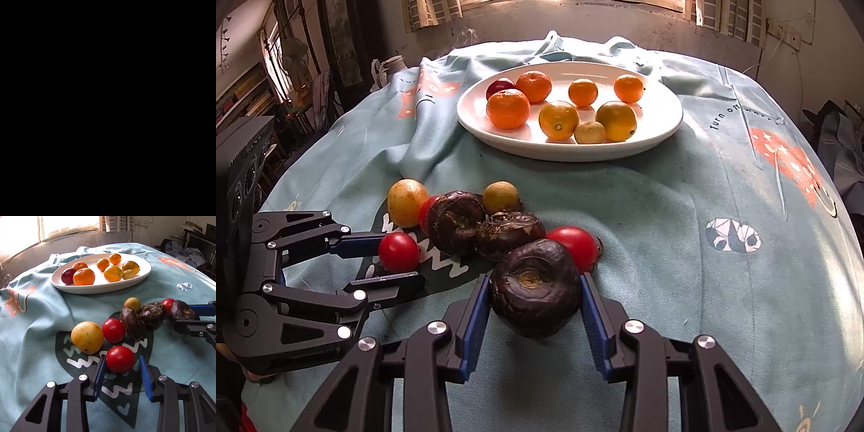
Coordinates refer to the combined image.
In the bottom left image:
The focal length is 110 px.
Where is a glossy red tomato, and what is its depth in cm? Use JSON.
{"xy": [120, 359], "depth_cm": 10.3}
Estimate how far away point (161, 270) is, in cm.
27.1
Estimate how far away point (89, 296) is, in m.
0.181
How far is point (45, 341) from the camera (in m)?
0.130
